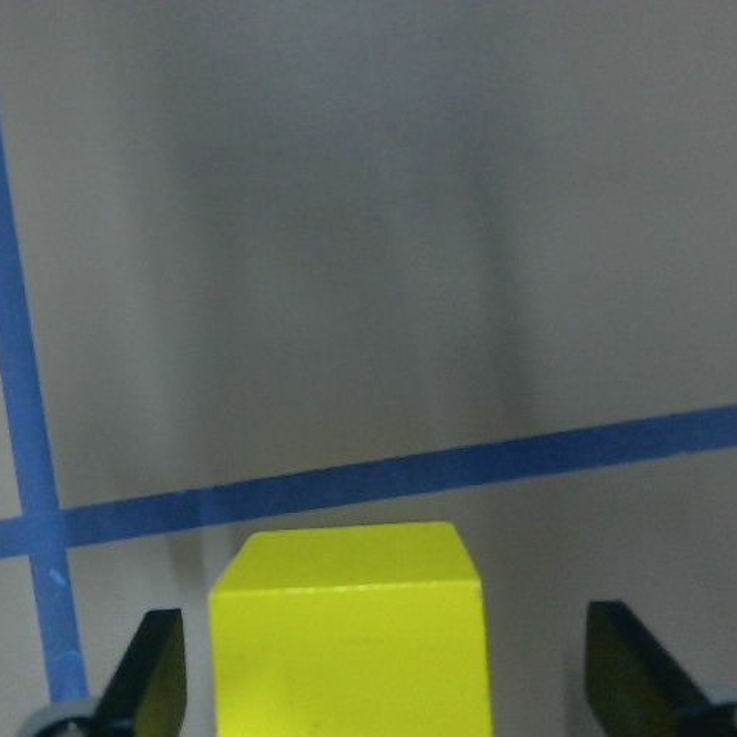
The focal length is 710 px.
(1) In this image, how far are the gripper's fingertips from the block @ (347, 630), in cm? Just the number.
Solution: 3.6
